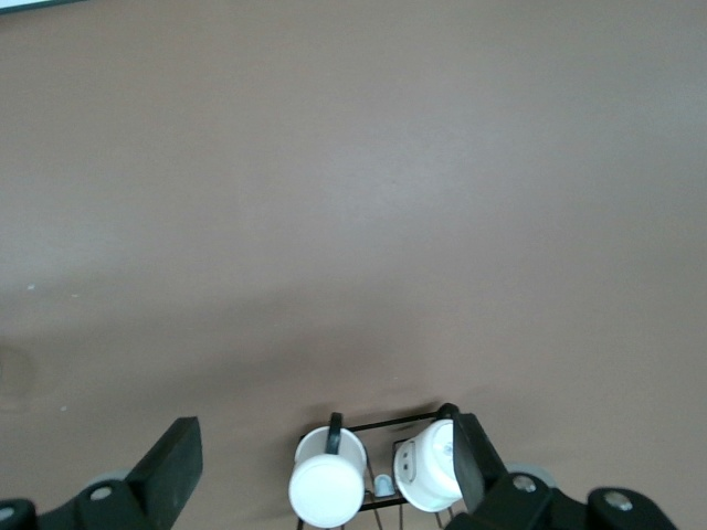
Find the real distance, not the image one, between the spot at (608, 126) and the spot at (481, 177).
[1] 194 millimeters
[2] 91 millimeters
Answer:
1
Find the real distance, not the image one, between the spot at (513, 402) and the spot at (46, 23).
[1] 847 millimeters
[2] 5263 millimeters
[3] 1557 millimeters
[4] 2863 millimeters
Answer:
1
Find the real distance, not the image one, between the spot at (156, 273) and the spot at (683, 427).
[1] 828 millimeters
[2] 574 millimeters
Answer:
1
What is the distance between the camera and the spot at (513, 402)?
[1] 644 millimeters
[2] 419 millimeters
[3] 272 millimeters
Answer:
1
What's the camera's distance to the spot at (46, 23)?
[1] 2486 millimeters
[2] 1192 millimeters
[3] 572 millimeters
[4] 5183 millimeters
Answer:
3
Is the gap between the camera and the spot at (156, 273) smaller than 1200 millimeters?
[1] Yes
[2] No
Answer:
1
